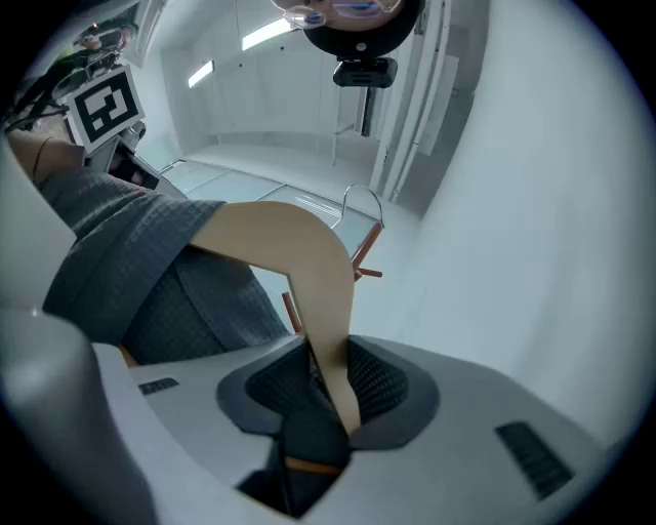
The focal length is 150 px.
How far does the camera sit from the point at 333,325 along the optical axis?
103 millimetres

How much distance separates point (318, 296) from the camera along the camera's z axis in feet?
0.332

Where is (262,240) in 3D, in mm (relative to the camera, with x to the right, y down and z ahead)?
(-43, -13, 96)

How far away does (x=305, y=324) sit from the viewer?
0.324 ft

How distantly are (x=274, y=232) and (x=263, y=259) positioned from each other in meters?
0.019

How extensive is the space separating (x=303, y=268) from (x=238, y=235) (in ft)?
0.160

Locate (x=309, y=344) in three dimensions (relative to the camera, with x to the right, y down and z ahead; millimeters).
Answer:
(-14, 57, 99)

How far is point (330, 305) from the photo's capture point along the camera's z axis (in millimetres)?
103

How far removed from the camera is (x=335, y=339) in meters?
0.103

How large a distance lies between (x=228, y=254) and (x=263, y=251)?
0.94 inches

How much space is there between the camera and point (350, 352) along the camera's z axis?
0.104 meters

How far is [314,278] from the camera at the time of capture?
0.101m

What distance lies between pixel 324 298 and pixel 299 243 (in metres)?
0.040

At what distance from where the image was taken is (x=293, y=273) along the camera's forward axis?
0.098m

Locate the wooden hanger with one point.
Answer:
(306,255)
